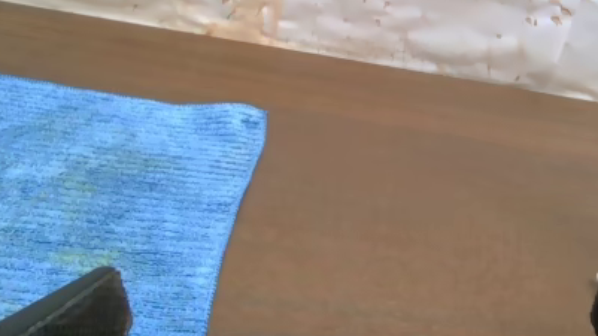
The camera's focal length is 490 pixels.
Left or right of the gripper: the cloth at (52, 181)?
Left.

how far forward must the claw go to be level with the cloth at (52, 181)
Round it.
Roughly 0.20 m.

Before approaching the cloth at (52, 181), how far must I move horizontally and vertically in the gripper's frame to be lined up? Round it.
Left: 0.22 m, down: 0.12 m.

